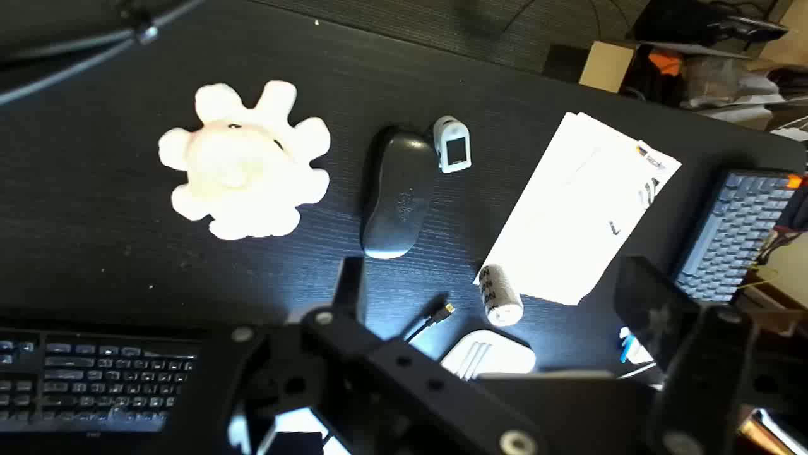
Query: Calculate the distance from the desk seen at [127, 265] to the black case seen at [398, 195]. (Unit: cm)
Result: 32.8 cm.
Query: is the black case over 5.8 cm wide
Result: Yes.
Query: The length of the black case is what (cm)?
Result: 16.7 cm.
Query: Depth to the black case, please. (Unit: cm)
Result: 54.9 cm.
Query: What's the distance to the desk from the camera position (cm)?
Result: 54.3 cm.
